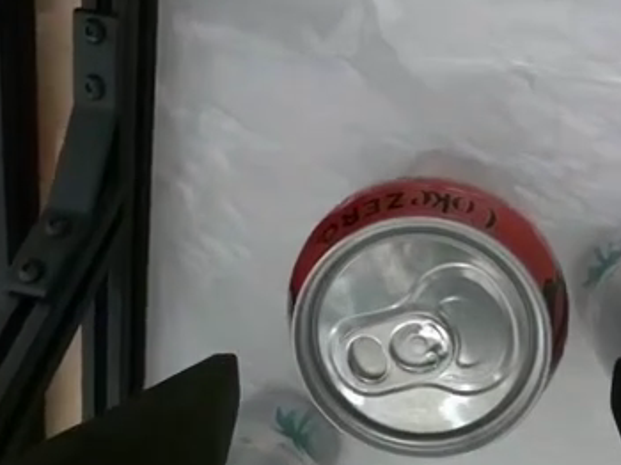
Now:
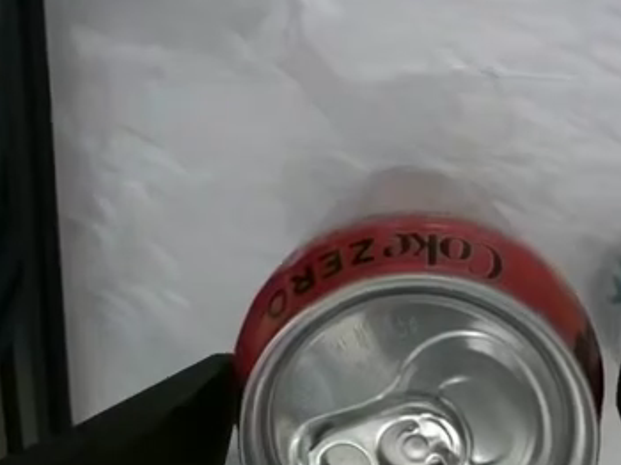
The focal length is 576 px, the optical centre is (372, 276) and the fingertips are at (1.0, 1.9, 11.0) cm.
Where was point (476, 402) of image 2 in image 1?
[465, 317]
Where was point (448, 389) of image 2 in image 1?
[445, 305]
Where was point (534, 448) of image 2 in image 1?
[506, 356]
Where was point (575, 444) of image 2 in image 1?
[536, 357]
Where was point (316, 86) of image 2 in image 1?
[379, 78]
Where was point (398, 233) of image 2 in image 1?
[422, 190]
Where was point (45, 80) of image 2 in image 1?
[153, 59]
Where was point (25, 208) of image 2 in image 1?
[130, 164]
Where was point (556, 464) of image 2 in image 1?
[522, 370]
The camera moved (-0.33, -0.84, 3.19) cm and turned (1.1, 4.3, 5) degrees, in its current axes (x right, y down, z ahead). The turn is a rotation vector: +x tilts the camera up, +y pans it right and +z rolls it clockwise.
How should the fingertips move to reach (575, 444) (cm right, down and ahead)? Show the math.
Same point in image 1: (536, 357)
Lens distortion: small
Corrected for the turn = (536, 357) rotated by (-1.1, -4.3, -5) degrees = (497, 354)
Parallax in y = 354 - 444 = -90 px
Pixels from centre = 354 - 276 = 78 px
Depth = (focal length × move down - pixels from centre × move ahead) / parallax = (576 × (-0.84) - 78 × 3.19) / (-90) = (-483.84 - 248.82) / (-90) = -732.66 / (-90) = 8.1 cm
Right of the camera = (x - centre x) × depth / focal length = (575 - 372) × 8.1 / 576 = 2.9 cm
Down from the camera = (y - centre y) × depth / focal length = (444 - 276) × 8.1 / 576 = 2.4 cm
From the fingertips = (right, down, depth) - fingertips = (2.9, 2.4, 8.1) - (1.0, 1.9, 11.0) = (1.9, 0.5, -2.9) cm
Between the fingers? maybe
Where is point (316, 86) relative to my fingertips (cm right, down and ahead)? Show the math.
Same point in image 1: (379, 78)
Lens distortion: small
Corrected for the turn = (379, 78) rotated by (-1.1, -4.3, -5) degrees = (319, 92)
Parallax in y = 92 - 86 = 6 px, too small to triangulate
Estimated depth ≈ 19.2 cm
Right of the camera = (x - centre x) × depth / focal length = (316 - 372) × 19.2 / 576 = -1.9 cm
Down from the camera = (y - centre y) × depth / focal length = (86 - 276) × 19.2 / 576 = -6.3 cm
From the fingertips = (right, down, depth) - fingertips = (-1.9, -6.3, 19.2) - (1.0, 1.9, 11.0) = (-2.9, -8.2, 8.2) cm
Between the fingers? no
